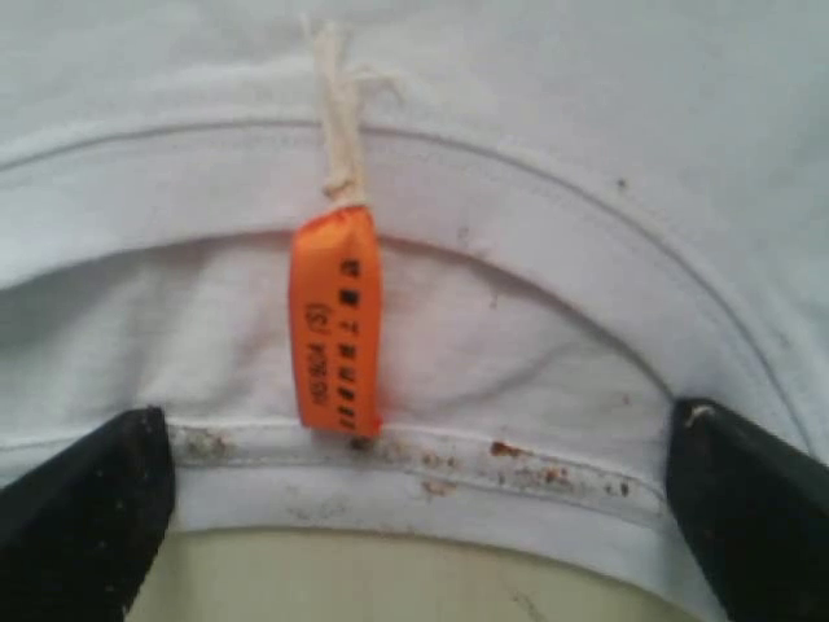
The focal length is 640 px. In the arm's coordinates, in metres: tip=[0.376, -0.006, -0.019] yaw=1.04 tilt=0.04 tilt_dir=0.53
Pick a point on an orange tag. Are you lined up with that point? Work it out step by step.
Orange tag: pixel (341, 323)
Going straight down, the gripper lands at: (419, 427)
Gap right in the picture ≈ -0.014 m
Gap up in the picture ≈ 0.026 m
Picture right, in the arm's axes = (cos(yaw), sin(yaw)) = (cos(1.04), sin(1.04)) = (0.506, 0.862)
Picture up, in the arm's axes = (-sin(yaw), cos(yaw)) = (-0.862, 0.506)
Move = gap right · picture right + gap up · picture up = -0.014 · (0.506, 0.862) + 0.026 · (-0.862, 0.506) = (-0.029, 0.001) m
Goal = tip + move = (0.376, -0.006) + (-0.029, 0.001) = (0.347, -0.005) m
Length of the move = √((-0.029)² + 0.001²) = 0.029 m
Lined up (within 0.02 m)? 0.029 ≥ 0.02, so no
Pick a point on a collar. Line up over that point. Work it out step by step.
Collar: pixel (544, 207)
Going straight down, the gripper lands at: (419, 427)
Gap right in the picture ≈ 0.022 m
Gap up in the picture ≈ 0.043 m
Picture right, in the arm's axes = (cos(yaw), sin(yaw)) = (cos(1.04), sin(1.04)) = (0.506, 0.862)
Picture up, in the arm's axes = (-sin(yaw), cos(yaw)) = (-0.862, 0.506)
Move = gap right · picture right + gap up · picture up = 0.022 · (0.506, 0.862) + 0.043 · (-0.862, 0.506) = (-0.026, 0.041) m
Goal = tip + move = (0.376, -0.006) + (-0.026, 0.041) = (0.350, 0.035) m
Length of the move = √((-0.026)² + 0.041²) = 0.049 m
Lined up to begin with (within 0.02 m)? 0.049 ≥ 0.02, so no
